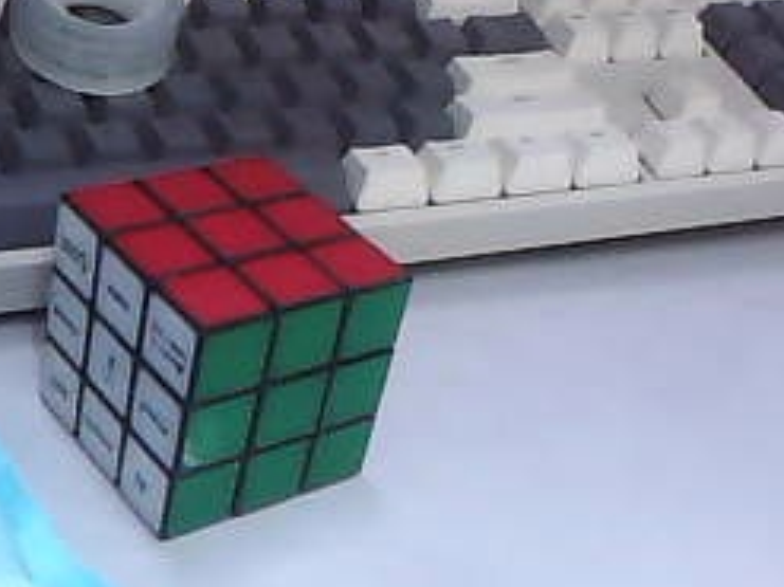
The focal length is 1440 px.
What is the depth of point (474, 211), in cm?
39.8
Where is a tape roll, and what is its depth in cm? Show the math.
Position in the image: (96, 4)
Edge pixels: (11, 15), (179, 15)
Span in pixels = 179 - 11 = 168 px
True span ≈ 4.6 cm
Depth = focal length * true span / span in pixels = 1440 * 4.6 / 168 = 39.4 cm
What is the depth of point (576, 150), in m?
0.417
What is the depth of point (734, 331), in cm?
41.1
